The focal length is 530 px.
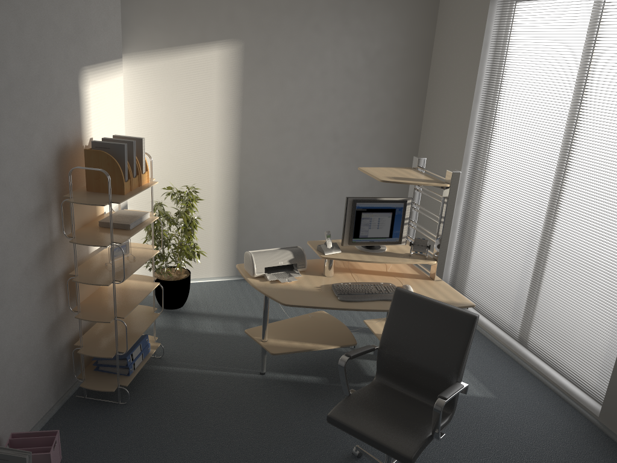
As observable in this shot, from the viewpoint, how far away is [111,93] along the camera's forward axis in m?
3.69

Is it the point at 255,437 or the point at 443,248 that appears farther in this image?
the point at 443,248

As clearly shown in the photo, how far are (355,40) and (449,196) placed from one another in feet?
7.02

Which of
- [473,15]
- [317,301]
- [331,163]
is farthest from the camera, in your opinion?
[331,163]

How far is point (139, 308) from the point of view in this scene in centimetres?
398

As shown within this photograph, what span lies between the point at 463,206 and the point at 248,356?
8.21ft

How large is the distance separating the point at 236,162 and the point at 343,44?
4.98 ft

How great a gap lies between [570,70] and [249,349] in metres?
3.27

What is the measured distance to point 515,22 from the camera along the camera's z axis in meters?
4.56

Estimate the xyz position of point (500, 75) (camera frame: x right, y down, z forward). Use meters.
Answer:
(1.70, -1.38, 4.73)

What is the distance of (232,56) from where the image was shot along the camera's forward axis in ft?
15.8

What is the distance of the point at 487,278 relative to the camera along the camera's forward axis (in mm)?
4842

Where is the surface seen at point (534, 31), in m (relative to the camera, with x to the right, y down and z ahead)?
(1.77, -1.57, 4.19)

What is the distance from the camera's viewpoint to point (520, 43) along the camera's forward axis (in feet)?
14.8

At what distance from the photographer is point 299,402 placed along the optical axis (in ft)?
12.1

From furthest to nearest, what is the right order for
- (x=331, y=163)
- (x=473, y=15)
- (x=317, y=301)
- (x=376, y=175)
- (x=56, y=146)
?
(x=331, y=163), (x=473, y=15), (x=376, y=175), (x=317, y=301), (x=56, y=146)

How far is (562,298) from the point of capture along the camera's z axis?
4035 millimetres

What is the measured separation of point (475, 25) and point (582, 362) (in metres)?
2.97

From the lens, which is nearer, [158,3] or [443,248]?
[443,248]

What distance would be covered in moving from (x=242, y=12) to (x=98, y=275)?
2708 millimetres

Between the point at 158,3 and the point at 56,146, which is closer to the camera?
the point at 56,146

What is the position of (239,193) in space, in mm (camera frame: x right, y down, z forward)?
(-678, -370, 5249)

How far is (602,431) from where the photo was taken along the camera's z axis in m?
3.62
